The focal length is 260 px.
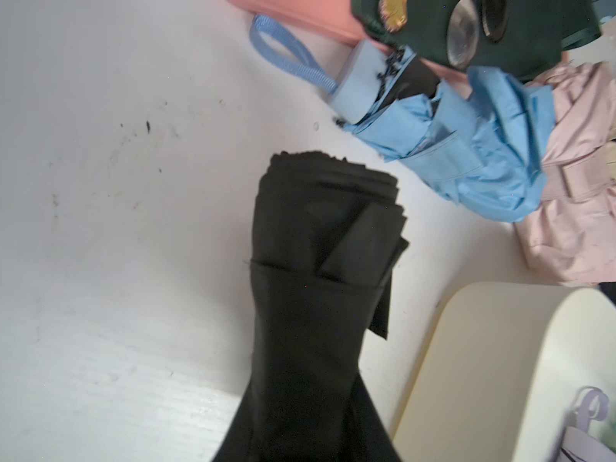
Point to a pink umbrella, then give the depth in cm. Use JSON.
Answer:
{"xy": [588, 192], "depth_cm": 21.3}

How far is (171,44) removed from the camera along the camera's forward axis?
14.8 centimetres

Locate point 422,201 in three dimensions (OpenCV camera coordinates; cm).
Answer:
(9.5, -2.3, 21.6)

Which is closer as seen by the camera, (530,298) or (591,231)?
(530,298)

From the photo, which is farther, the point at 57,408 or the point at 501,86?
the point at 501,86

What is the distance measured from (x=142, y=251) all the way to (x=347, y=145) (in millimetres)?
148

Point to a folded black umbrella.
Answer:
(316, 248)

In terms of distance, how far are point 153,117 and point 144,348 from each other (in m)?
0.119

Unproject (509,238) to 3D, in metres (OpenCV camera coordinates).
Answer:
(0.198, 0.007, 0.257)

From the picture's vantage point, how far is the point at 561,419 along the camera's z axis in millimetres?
274

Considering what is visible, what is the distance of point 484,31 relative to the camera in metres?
0.242

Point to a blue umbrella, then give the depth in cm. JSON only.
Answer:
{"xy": [460, 159], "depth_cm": 16.5}

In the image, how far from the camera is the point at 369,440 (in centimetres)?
6.1

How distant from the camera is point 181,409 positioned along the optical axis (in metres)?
0.146

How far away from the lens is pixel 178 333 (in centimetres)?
14.6

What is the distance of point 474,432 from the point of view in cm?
14.9

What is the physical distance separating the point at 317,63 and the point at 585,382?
0.411 meters

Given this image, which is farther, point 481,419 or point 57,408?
point 481,419

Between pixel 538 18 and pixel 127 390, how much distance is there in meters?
0.445

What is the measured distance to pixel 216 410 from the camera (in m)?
0.153

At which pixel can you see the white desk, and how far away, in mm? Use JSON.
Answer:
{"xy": [80, 280], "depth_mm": 130}
